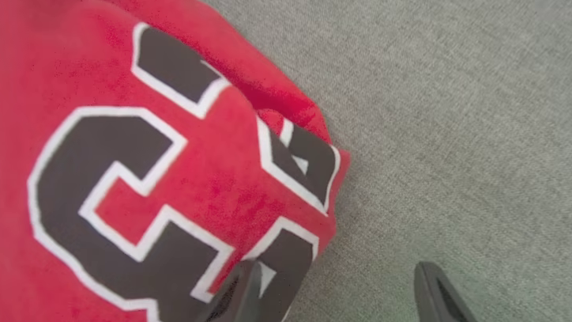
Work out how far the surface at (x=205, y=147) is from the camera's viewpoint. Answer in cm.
9.4cm
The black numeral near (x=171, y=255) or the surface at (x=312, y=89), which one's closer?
The black numeral near (x=171, y=255)
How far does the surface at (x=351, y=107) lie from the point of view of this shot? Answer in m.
0.155m
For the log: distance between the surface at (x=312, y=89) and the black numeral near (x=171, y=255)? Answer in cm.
9.2cm
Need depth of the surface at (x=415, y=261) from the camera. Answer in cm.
13.2cm
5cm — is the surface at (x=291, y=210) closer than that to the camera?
No
